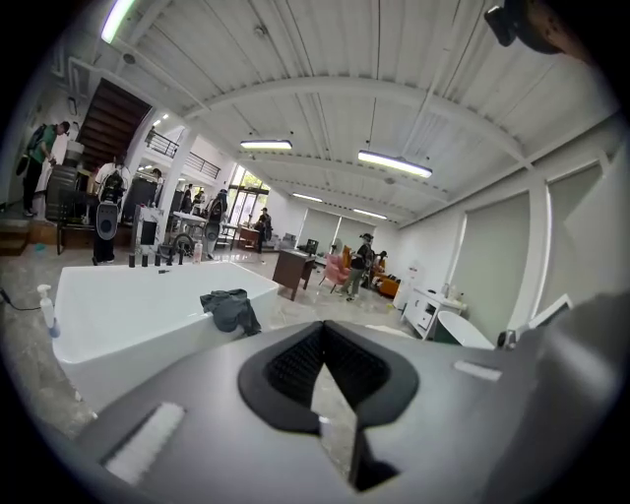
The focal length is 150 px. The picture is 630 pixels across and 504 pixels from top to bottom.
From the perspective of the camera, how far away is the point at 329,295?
10.144ft

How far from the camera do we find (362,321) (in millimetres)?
2273

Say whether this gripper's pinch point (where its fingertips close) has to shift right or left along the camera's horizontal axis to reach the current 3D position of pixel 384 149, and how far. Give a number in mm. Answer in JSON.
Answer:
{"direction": "right", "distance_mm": 1091}

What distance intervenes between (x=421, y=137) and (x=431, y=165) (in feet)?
2.22

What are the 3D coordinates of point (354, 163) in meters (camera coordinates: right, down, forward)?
(0.773, -1.802, 2.792)

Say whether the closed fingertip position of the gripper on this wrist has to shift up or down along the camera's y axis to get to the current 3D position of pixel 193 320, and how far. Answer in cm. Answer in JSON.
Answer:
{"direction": "down", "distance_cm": 25.7}

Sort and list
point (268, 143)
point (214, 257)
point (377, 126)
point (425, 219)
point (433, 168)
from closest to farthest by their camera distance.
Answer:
point (377, 126), point (433, 168), point (268, 143), point (214, 257), point (425, 219)

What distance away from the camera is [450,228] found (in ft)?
8.26

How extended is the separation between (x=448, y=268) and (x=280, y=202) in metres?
5.07

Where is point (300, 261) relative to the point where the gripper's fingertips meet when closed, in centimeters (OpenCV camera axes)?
(-27.0, 11.7, 217.6)

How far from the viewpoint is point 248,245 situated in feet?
16.05

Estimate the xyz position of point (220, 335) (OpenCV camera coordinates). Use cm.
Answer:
(-54.0, 47.1, 67.2)

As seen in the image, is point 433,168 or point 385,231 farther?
point 385,231

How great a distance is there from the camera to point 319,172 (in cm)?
370.2

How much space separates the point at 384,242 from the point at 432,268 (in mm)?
2110

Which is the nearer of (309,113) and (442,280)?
(309,113)

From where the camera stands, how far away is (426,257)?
323.8 centimetres

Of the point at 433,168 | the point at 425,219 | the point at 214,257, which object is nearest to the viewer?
the point at 433,168

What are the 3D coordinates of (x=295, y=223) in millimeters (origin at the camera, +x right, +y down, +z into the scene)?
(-740, -901, 4969)

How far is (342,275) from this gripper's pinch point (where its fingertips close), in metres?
3.35

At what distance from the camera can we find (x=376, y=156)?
187.1cm

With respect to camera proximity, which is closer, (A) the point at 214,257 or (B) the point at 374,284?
(A) the point at 214,257

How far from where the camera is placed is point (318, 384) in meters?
0.92

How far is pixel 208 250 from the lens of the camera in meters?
3.08

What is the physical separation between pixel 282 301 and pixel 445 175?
11.555 ft

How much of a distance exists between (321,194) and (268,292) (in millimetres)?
4305

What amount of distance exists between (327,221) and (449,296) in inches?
154.84
